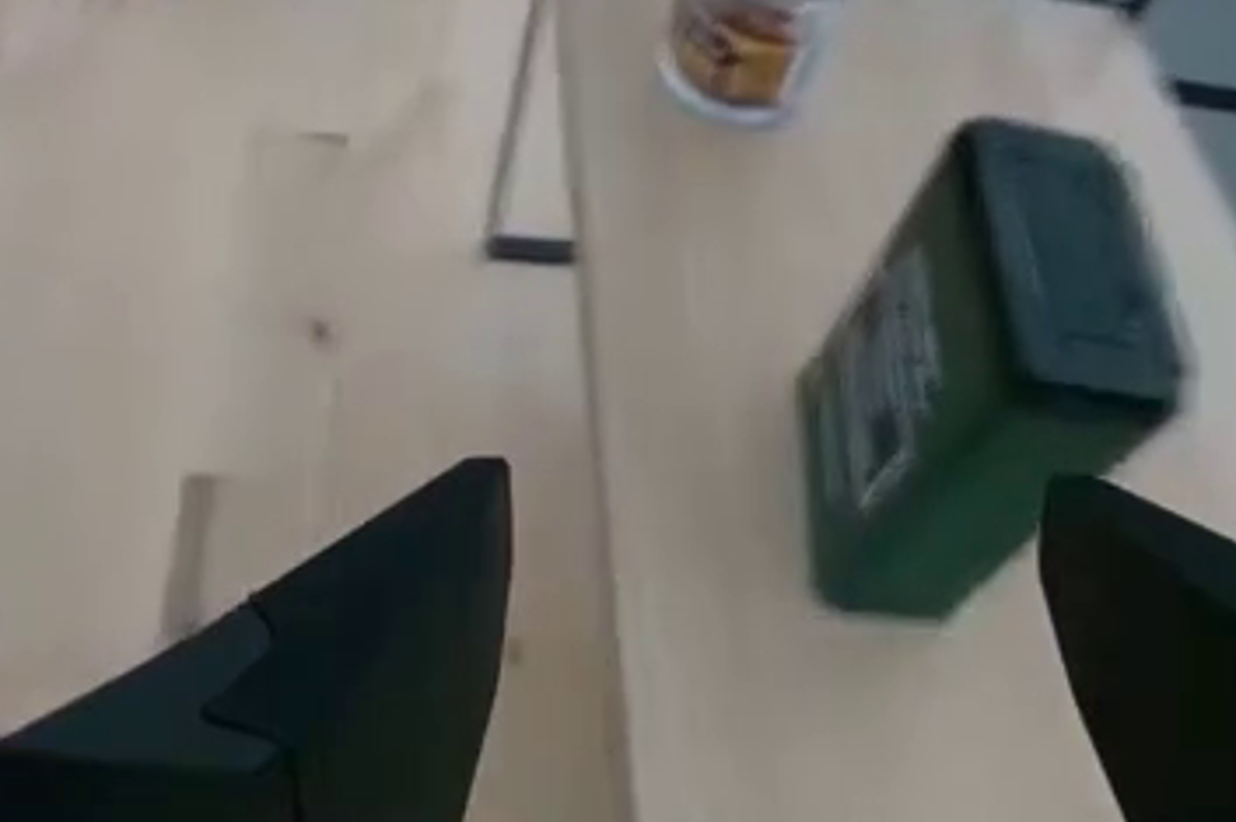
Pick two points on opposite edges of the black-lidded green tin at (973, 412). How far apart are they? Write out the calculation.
Actual size ≈ 9.4 cm
Endpoints: (850, 606), (1123, 179)
Size in the image = √((1123 - 850)² + (606 - 179)²) = 507 px
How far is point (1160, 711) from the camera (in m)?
0.085
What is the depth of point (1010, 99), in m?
0.346
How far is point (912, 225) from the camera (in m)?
0.208
